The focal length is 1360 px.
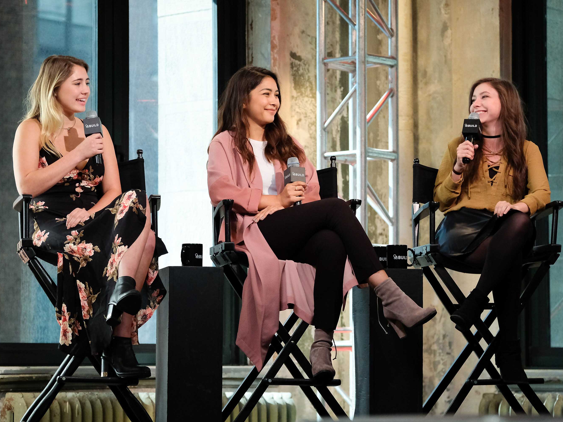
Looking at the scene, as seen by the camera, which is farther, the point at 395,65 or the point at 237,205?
the point at 395,65

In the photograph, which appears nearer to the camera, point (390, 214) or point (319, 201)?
point (319, 201)

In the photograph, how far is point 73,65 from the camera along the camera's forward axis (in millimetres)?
5509

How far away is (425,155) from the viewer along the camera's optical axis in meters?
8.19

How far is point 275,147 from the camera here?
555 centimetres

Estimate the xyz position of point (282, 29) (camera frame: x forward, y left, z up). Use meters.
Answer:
(8.10, -0.01, 1.08)

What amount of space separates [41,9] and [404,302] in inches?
125

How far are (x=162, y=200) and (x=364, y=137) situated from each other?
4.13 feet

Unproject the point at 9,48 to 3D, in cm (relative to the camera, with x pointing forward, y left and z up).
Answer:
(653, 131, 78)

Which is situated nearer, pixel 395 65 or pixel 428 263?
pixel 428 263

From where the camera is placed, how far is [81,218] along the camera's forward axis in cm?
479

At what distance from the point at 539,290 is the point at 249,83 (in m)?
2.79

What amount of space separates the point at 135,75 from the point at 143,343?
58.3 inches

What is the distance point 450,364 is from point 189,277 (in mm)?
3471

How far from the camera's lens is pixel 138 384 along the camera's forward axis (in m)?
6.54

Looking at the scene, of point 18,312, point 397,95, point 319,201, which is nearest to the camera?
point 319,201

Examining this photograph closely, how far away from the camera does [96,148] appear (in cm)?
491

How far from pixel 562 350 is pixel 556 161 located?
107 cm

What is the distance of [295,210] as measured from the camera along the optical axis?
189 inches

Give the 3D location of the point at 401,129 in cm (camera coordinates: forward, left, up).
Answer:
(825, -73, 49)

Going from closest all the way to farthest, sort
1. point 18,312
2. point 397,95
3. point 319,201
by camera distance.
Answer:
point 319,201 → point 18,312 → point 397,95

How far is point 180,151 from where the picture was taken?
306 inches

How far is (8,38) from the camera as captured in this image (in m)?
6.54
